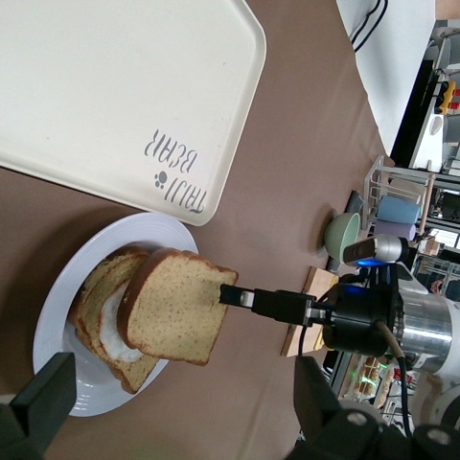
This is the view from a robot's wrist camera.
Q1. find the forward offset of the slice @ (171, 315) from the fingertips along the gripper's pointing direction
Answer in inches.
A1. 7.8

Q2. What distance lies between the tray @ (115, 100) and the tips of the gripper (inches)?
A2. 10.3

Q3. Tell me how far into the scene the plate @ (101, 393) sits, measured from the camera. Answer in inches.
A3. 15.1

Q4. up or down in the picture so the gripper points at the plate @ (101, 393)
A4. down

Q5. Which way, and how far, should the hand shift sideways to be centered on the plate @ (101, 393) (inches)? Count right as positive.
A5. -4.0

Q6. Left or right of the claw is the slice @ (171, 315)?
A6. left

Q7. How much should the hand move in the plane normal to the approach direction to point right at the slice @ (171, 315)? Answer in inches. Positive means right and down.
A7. (-1.1, 1.4)

